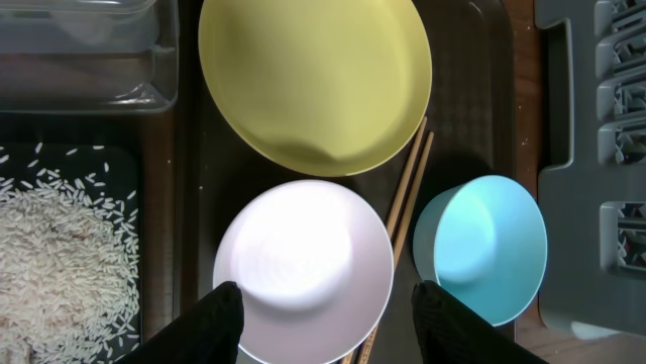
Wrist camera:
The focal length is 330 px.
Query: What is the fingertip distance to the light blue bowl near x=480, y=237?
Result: 26.3cm
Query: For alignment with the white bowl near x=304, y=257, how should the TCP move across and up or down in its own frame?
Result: 1.6cm left / 8.9cm down
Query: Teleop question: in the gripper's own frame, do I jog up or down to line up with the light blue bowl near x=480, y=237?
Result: down
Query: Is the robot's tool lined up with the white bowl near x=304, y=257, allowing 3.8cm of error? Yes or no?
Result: no
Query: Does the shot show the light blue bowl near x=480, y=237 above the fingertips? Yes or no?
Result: yes
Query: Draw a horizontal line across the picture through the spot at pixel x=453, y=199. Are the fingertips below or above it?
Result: below
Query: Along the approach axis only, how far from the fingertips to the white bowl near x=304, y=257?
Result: 12.9cm
